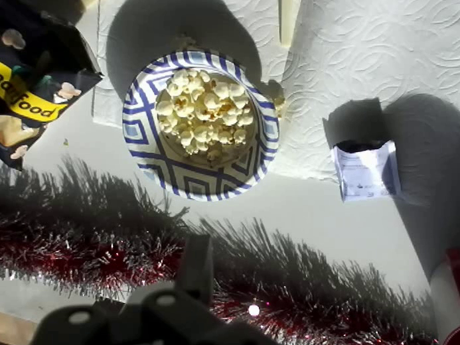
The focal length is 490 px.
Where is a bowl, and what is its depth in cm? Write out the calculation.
Location: (200, 181)
Edges: (146, 66), (250, 187)
Apparent size = √((250 − 146)² + (187 − 66)²) = 160 px
True size ≈ 14.8 cm
Distance = focal length × true size ÷ apparent size = 490 × 14.8 ÷ 160 = 45.3 cm
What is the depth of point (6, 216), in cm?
58.9
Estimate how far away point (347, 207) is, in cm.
52.1
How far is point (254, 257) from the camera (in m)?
0.571
